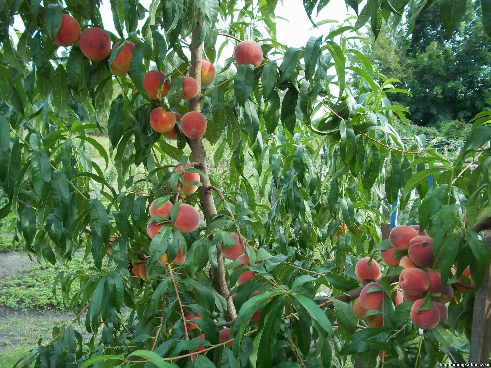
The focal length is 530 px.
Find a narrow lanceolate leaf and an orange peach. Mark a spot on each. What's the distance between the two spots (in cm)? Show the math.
Narrow lanceolate leaf: at (60, 194), depth: about 107.4 cm
Orange peach: at (187, 179), depth: about 122.9 cm
Offset across the image: about 24.4 cm
Depth offset = 122.9 - 107.4 = 15.5 cm
Total distance = sqrt(offset across the image^2 + depth offset^2) = sqrt(24.4^2 + 15.5^2) = 28.9 cm
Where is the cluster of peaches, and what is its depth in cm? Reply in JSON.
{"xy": [409, 280], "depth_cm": 94.2}
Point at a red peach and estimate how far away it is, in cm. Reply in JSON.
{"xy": [95, 43], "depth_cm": 112.5}
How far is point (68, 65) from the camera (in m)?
1.146
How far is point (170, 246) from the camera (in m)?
1.098
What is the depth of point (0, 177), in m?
0.980
